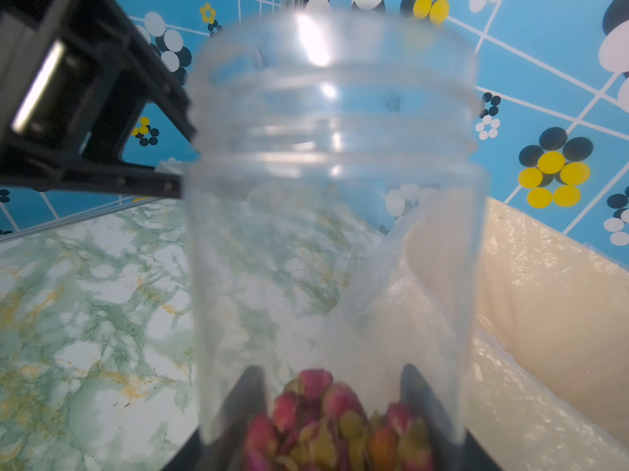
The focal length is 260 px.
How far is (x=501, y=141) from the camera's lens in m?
0.44

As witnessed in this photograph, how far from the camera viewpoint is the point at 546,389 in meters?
0.14

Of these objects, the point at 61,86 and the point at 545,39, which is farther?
the point at 545,39

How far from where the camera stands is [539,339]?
0.29 meters

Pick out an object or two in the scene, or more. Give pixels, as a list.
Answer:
- open jar (337, 244)

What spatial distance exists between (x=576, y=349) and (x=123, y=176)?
40.3 cm

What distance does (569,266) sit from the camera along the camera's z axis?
0.27m

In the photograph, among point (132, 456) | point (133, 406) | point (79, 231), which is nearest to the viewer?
point (132, 456)

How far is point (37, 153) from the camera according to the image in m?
0.09

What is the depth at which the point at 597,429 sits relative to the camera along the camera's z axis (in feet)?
0.42

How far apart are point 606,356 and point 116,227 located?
2.352 ft

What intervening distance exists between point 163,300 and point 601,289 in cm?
55.2

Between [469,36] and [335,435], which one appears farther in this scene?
[469,36]

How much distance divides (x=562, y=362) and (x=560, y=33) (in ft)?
1.33

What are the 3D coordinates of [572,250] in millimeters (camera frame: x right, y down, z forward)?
(269, 15, 267)

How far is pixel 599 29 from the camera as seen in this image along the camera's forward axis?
1.071 ft

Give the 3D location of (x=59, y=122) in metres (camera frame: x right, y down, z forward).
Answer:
(-0.084, -0.035, 0.089)

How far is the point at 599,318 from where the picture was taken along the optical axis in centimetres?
25.4
